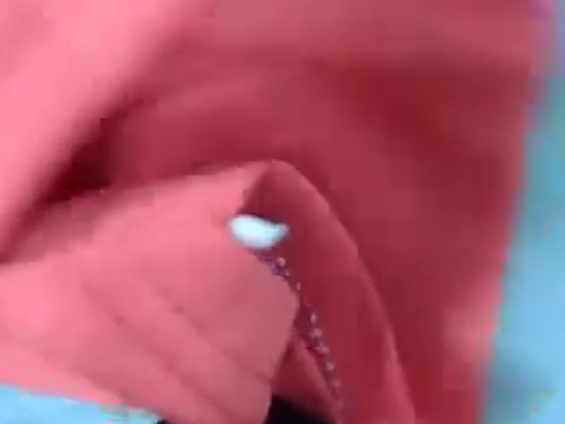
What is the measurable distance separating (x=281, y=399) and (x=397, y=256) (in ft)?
0.100

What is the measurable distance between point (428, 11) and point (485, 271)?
0.042m

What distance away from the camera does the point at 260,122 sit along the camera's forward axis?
113 mm

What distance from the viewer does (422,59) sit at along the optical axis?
11.0 cm

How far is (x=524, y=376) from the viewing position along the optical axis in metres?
0.144

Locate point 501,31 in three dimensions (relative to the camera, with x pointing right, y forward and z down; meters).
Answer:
(0.028, 0.107, -0.023)

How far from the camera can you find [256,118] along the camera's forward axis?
0.113 meters

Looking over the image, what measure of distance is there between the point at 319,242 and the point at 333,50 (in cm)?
2.8

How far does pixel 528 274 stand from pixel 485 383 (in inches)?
0.91

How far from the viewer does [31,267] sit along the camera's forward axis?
4.54 inches

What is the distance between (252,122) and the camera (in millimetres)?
113

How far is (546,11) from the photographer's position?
0.348 feet

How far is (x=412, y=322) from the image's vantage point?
0.428 feet

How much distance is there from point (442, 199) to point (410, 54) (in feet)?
0.074

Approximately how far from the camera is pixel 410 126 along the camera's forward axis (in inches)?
4.52

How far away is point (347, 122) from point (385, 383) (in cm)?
4.7

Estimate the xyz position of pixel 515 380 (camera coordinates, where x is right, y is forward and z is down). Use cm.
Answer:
(4.2, 14.4, 3.0)

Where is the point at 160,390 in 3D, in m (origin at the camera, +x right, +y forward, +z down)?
(-0.019, 0.122, 0.027)
